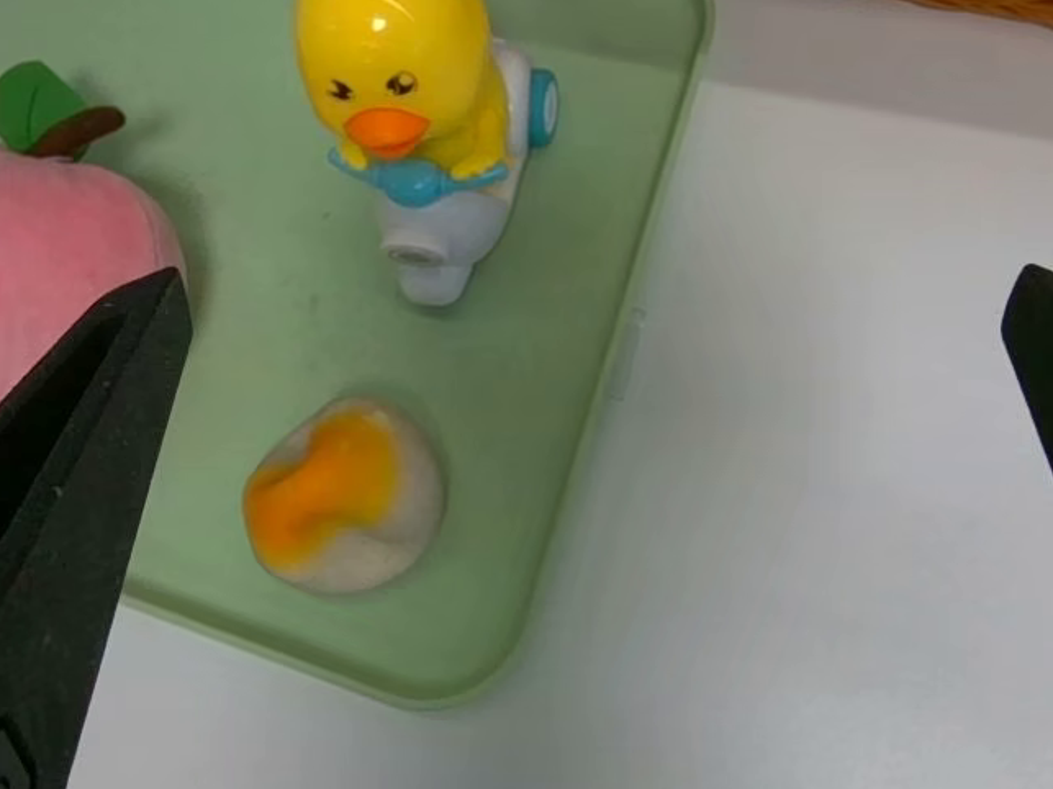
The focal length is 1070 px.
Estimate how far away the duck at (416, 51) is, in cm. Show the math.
True size ≈ 5.1 cm
Opposite edges: (303, 78), (492, 34)
Size in pixels = √((492 − 303)² + (78 − 34)²) = 194 px
Depth = focal length × true size ÷ size in pixels = 1070 × 5.1 ÷ 194 = 28.1 cm
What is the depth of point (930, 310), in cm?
33.3
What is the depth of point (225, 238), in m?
0.389
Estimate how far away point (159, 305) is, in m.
0.111
